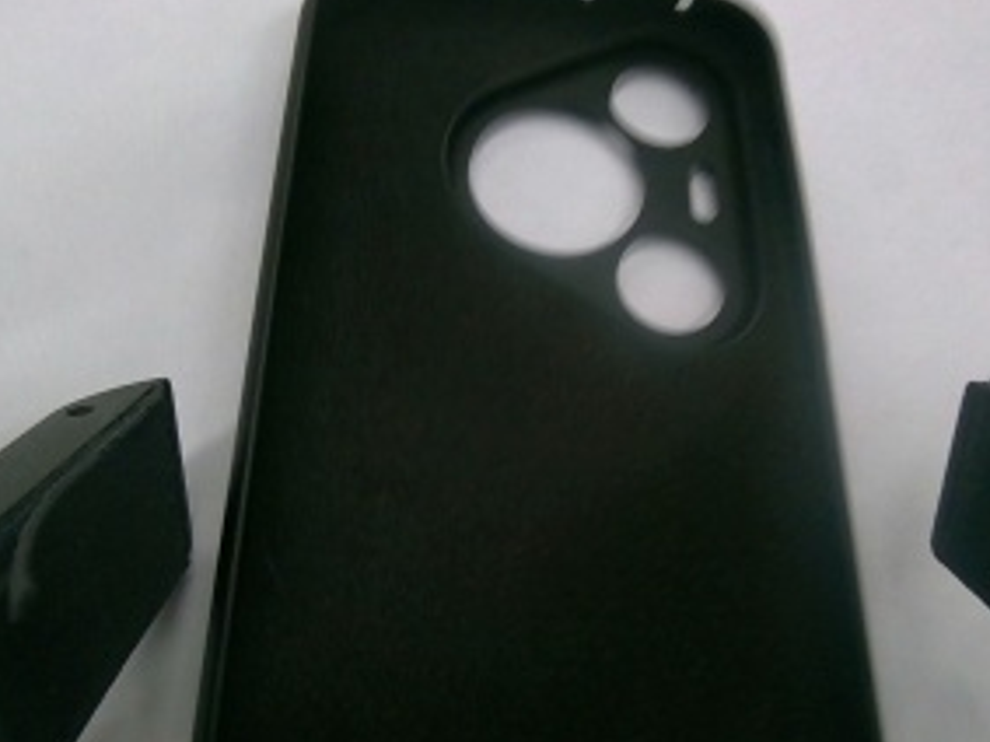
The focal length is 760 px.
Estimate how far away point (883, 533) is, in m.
0.11
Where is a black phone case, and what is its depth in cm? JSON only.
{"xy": [536, 628], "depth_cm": 9.7}
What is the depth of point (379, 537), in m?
0.10
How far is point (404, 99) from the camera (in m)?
0.13
